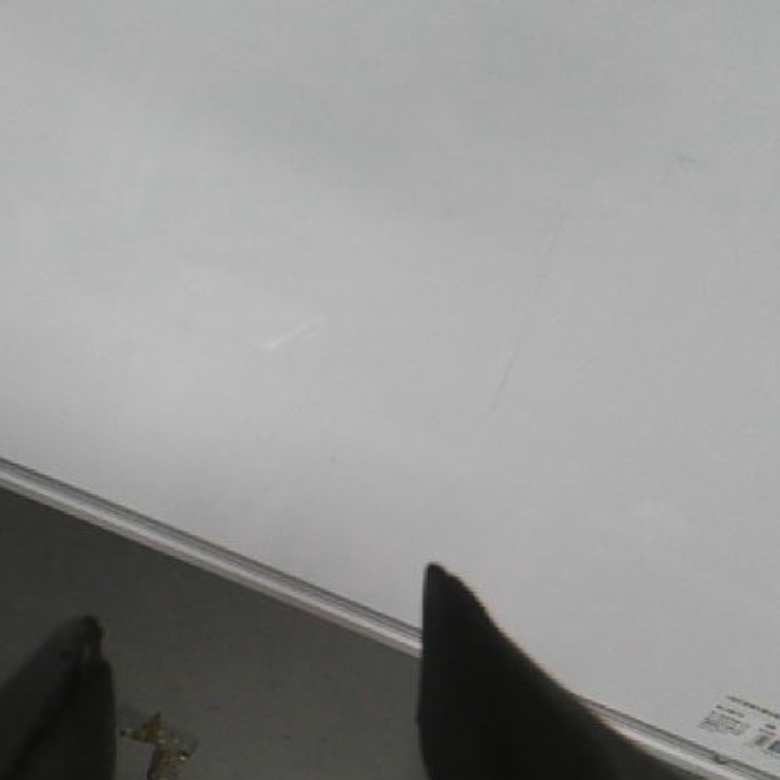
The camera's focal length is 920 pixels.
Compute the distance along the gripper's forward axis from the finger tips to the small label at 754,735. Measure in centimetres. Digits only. 22.3
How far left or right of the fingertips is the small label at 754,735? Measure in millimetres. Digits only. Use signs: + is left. -210
